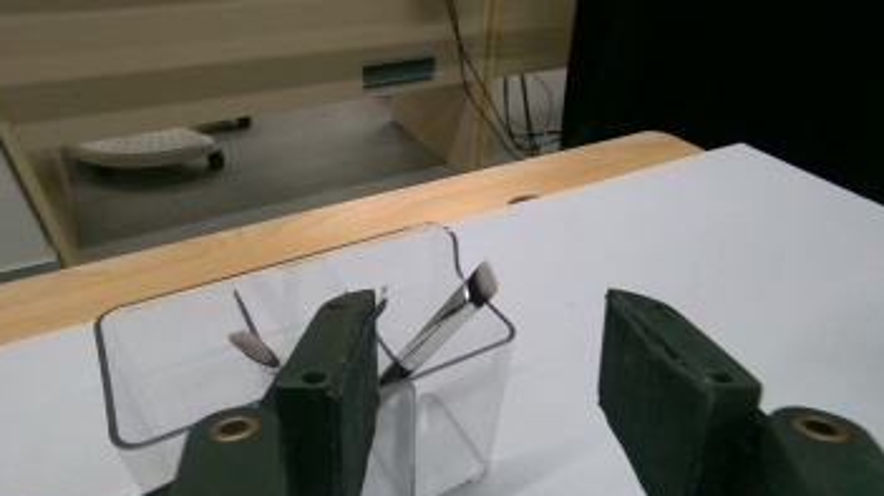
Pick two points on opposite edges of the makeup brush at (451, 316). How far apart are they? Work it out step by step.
Real size: about 4.9 cm
Edge pixels: (393, 381), (492, 273)
Size in pixels = sqrt((492 - 393)^2 + (381 - 273)^2) = 147 px
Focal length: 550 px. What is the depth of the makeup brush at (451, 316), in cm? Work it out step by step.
Distance from the camera = focal length * real size / size in pixels = 550 * 4.9 / 147 = 18.3 cm
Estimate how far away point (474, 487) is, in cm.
24.4
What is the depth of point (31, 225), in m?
1.181
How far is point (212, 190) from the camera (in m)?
1.658
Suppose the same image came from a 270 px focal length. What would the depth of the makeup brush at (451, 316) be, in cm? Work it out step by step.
Distance from the camera = focal length * real size / size in pixels = 270 * 4.9 / 147 = 9.0 cm
